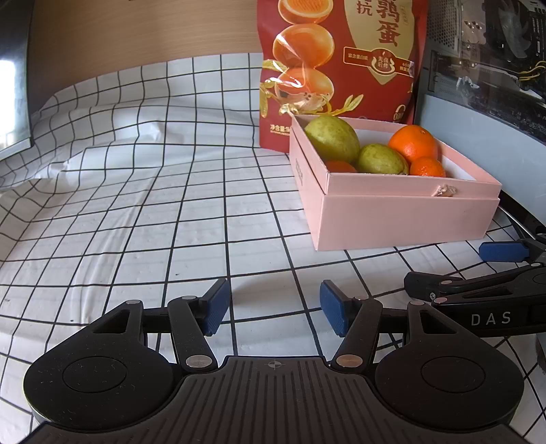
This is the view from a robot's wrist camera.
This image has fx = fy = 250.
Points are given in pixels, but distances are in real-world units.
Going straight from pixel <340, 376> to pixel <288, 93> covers 14.2 inches.
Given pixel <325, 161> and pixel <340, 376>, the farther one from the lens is pixel <325, 161>.
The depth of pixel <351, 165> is 10.0 inches.
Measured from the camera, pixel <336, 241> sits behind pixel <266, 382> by 5.6 inches.
